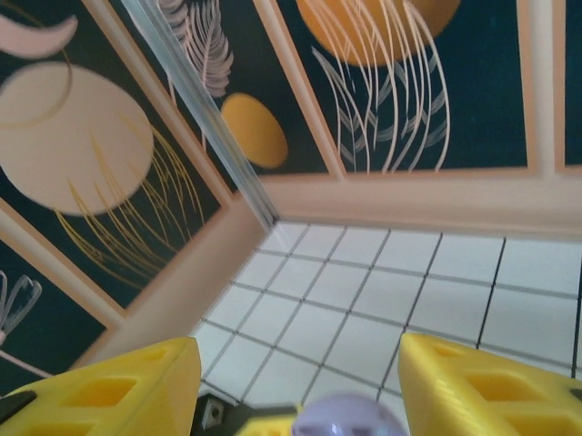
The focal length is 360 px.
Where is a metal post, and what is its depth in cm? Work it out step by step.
Position in the image: (195, 100)
Opposite edges: (193, 117), (216, 104)
Span in pixels = √((216 − 193)² + (117 − 104)²) = 26 px
Actual span ≈ 5.7 cm
Depth = focal length × actual span / span in pixels = 360 × 5.7 / 26 = 78.9 cm
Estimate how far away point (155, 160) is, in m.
0.73
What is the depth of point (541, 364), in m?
0.42
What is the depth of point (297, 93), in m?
0.64
